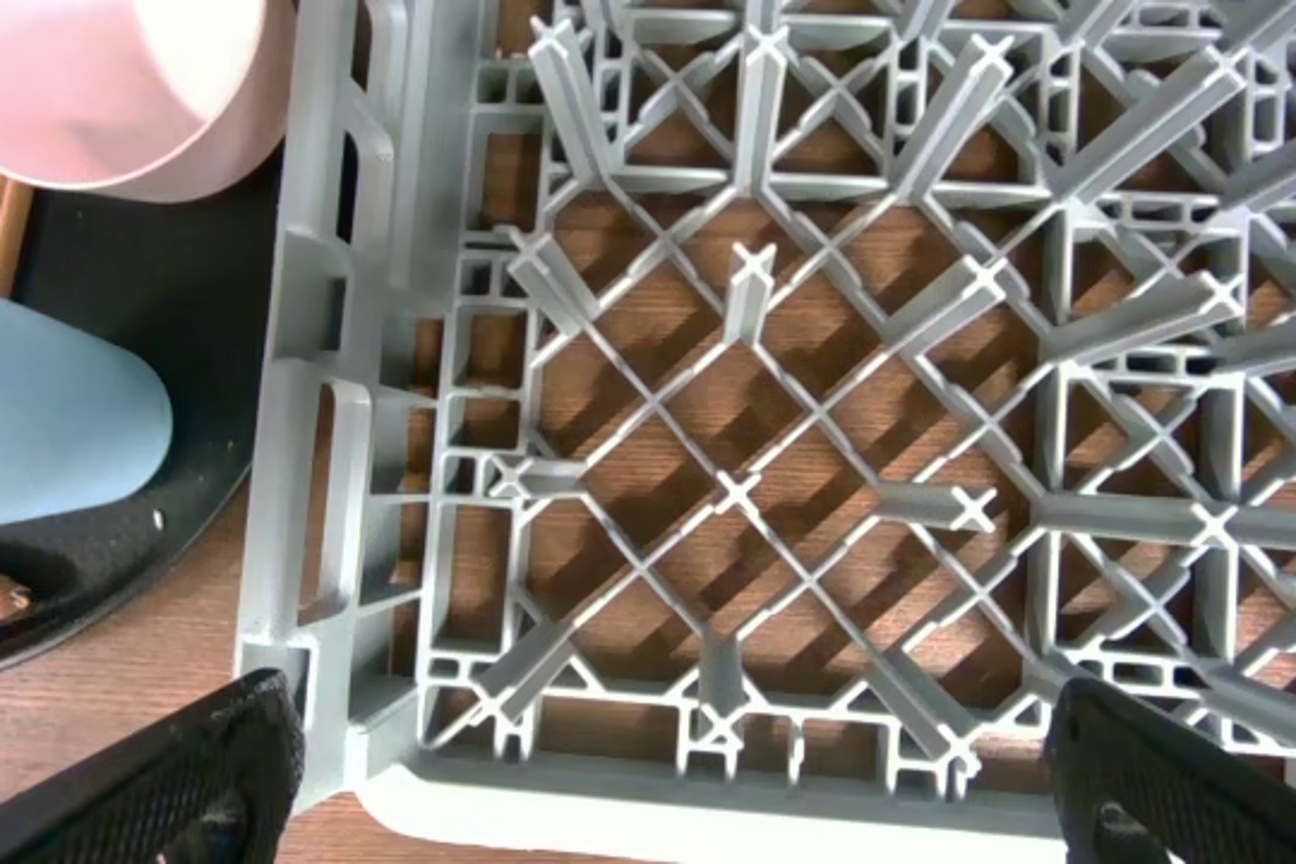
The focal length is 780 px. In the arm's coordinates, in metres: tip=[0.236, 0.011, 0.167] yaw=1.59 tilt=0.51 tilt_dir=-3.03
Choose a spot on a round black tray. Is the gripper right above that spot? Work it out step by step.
Round black tray: at (150, 272)
Spot straight below the gripper: (691, 573)
Gap right in the picture ≈ -0.202 m
Gap up in the picture ≈ 0.108 m
Picture right, in the arm's axes = (cos(yaw), sin(yaw)) = (cos(1.59), sin(1.59)) = (-0.019, 1.000)
Picture up, in the arm's axes = (-sin(yaw), cos(yaw)) = (-1.000, -0.019)
Move = gap right × picture right + gap up × picture up = -0.202 × (-0.019, 1.000) + 0.108 × (-1.000, -0.019) = (-0.104, -0.204) m
Target = tip + move = (0.236, 0.011) + (-0.104, -0.204) = (0.132, -0.193) m
Distance to move = √((-0.104)² + (-0.204)²) = 0.229 m
Lined up (within 0.02 m)? 0.229 ≥ 0.02, so no
